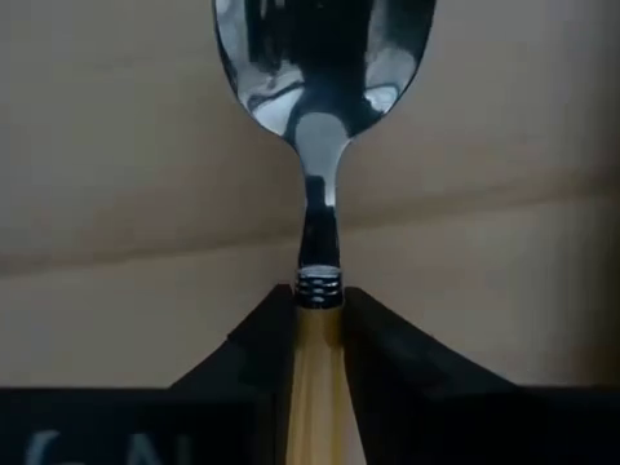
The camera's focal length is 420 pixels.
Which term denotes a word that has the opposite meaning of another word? A word with the opposite meaning of another is called an antonym.
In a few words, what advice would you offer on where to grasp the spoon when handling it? Grasp it by the handle.
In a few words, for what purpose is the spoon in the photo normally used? Eating, stirring or serving food.
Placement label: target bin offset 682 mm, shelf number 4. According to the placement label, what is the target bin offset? The target bin offset is 682 mm.
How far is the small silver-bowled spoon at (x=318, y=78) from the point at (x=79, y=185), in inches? 2.8
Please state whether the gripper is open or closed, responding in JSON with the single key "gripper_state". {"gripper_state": "closed"}
